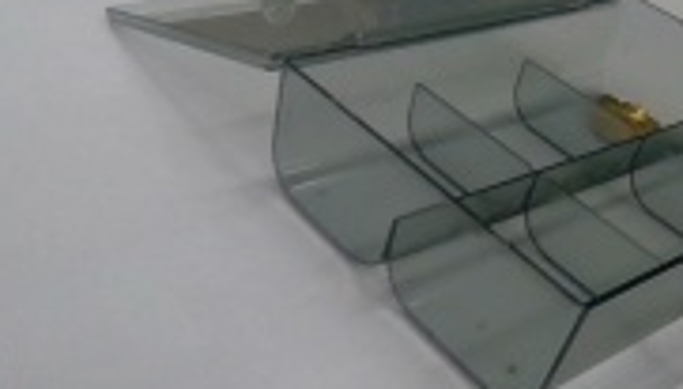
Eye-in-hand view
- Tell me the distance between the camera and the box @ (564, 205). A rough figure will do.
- ~286mm
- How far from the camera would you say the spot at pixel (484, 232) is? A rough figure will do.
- ~203mm
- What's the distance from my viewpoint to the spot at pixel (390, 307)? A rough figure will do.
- ~239mm
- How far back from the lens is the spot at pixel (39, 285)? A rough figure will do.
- ~222mm
